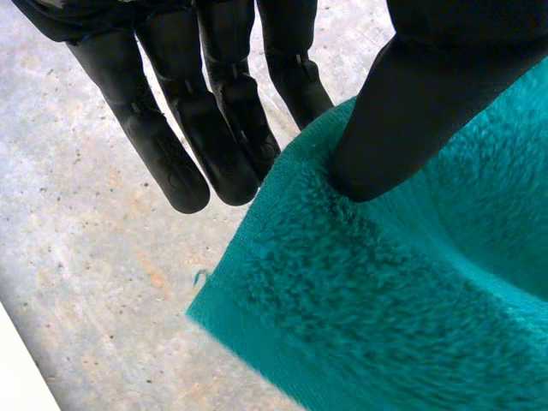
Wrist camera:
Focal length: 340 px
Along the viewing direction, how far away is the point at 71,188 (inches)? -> The depth is 24.5 in.
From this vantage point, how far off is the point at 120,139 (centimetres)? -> About 63.0 cm from the camera.
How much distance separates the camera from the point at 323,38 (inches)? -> Looks like 24.9 in.
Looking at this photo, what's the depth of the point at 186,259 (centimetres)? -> Close to 55.6 cm.
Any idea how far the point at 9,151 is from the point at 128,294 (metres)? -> I get 0.400 m.
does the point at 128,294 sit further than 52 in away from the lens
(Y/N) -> N
